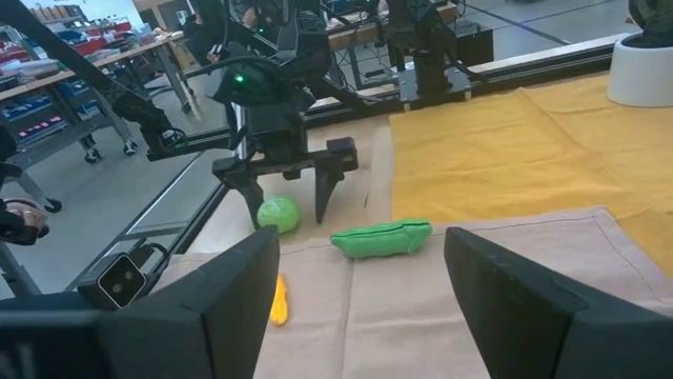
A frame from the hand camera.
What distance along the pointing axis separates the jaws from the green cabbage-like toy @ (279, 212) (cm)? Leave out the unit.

26.0

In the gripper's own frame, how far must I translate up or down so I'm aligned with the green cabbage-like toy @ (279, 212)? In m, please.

0.108 down

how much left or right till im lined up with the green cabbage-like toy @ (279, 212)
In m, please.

0.075 left

